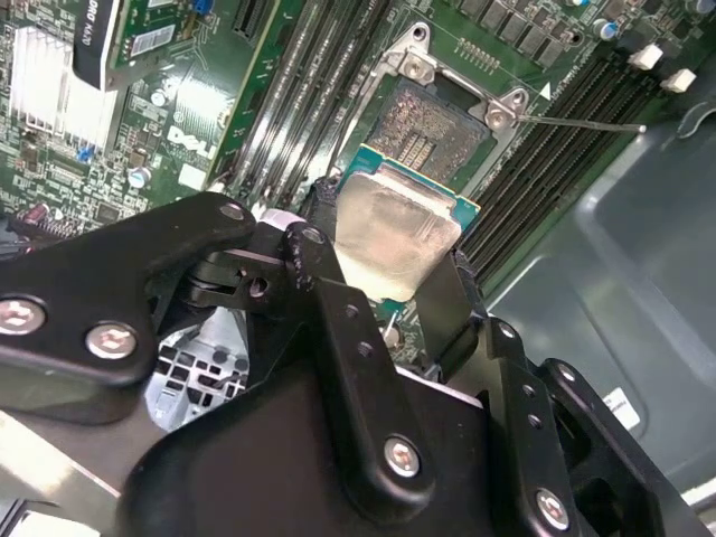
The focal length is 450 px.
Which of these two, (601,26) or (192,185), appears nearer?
(601,26)

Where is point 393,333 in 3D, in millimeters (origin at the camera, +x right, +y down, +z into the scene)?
(24, 44, 288)

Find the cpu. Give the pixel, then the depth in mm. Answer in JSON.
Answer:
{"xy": [395, 213], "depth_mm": 141}

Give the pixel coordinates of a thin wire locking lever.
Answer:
[583,122]

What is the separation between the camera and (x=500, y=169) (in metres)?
0.23

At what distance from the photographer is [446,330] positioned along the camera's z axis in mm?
133

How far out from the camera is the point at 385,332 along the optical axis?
11.23 inches

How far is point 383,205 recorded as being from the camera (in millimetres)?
139

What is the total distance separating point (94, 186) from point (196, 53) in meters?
0.10

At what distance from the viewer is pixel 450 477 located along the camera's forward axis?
71mm

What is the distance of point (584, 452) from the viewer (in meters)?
0.10

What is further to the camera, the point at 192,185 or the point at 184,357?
the point at 184,357

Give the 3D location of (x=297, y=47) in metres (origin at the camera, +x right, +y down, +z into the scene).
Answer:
(-0.026, -0.097, 0.195)

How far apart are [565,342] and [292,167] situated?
158 millimetres

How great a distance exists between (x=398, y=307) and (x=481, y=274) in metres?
0.12

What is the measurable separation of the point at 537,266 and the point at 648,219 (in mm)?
63

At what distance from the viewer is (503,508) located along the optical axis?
67 millimetres

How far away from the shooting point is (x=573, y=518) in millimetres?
67

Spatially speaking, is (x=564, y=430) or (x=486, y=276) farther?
(x=486, y=276)
